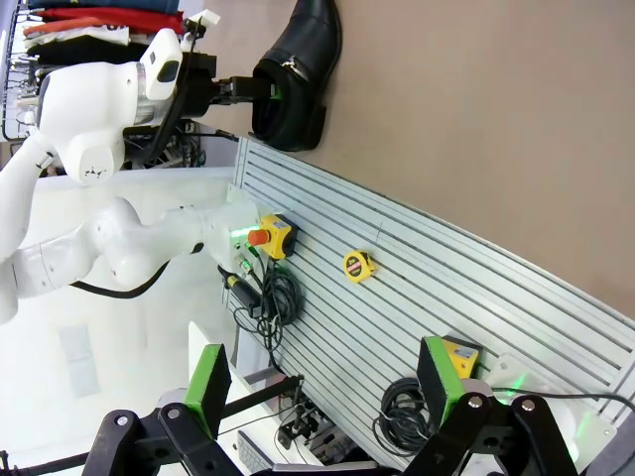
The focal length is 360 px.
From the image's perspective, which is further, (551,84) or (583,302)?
(583,302)

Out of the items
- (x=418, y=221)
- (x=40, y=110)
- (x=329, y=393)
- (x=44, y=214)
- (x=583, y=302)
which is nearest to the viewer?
(x=40, y=110)

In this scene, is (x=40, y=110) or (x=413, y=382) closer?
(x=40, y=110)

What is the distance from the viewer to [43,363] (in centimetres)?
159.3

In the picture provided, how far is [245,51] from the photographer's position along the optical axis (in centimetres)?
65.5

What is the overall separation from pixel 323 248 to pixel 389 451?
18.32 inches

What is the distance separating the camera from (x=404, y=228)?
61.5 centimetres

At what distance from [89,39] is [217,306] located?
6.089 ft

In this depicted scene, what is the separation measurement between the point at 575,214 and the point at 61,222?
1981 millimetres

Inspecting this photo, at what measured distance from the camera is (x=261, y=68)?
1.563 feet

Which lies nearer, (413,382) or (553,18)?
(553,18)

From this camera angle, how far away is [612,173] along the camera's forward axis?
10.01 inches

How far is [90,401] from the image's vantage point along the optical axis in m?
1.892

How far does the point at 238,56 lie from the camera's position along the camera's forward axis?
26.59 inches

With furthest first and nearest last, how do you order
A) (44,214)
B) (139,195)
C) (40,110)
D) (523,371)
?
(139,195) → (44,214) → (523,371) → (40,110)

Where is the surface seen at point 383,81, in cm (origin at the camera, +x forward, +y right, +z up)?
(43.5, 8.5, 21.3)

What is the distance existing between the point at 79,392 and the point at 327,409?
6.247 ft

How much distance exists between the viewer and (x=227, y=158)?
2797mm

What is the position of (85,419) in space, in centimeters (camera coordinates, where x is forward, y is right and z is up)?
(190.1, -159.3, -120.6)

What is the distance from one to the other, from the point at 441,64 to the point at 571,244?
248 mm

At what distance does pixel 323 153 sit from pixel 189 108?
0.211 meters

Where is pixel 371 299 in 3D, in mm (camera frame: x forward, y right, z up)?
(693, 104, -109)

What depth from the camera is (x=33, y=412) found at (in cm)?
158.1
